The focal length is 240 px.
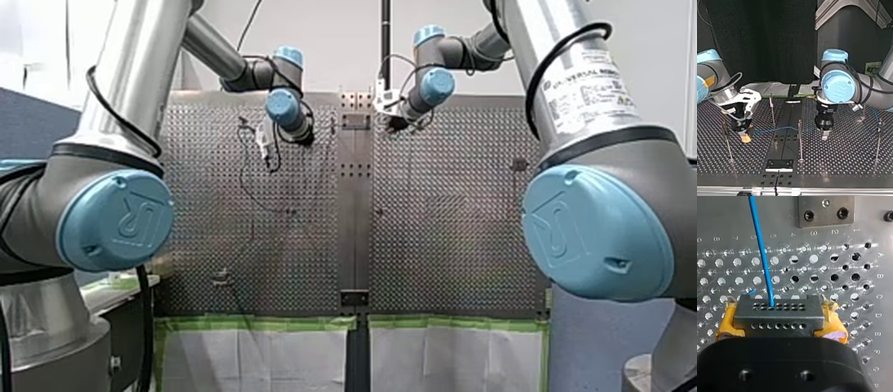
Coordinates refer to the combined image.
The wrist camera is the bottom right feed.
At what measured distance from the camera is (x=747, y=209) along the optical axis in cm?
24.5

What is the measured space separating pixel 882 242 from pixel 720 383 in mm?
216

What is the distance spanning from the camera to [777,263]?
25.6 centimetres

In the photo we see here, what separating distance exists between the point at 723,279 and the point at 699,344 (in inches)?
3.49

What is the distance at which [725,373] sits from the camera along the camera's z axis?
72 millimetres

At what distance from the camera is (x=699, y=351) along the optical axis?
11.42 inches

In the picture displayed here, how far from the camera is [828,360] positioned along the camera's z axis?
78mm

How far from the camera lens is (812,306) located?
0.13 m

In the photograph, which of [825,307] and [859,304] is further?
[859,304]

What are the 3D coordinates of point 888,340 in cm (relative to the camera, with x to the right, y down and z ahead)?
(9.8, 4.9, 26.5)

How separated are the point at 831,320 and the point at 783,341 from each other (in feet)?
0.15

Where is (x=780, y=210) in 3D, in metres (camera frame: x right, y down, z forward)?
(-0.014, -0.083, 0.243)

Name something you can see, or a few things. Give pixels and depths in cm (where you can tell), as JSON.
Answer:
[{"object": "blue cable", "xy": [761, 249]}, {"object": "grey connector", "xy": [777, 313], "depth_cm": 12.0}]

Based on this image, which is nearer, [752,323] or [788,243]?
[752,323]

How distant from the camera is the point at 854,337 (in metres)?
0.27

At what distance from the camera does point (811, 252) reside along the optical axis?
25.0 cm

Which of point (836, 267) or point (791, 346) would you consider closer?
point (791, 346)

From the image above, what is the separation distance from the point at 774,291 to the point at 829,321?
14.6cm
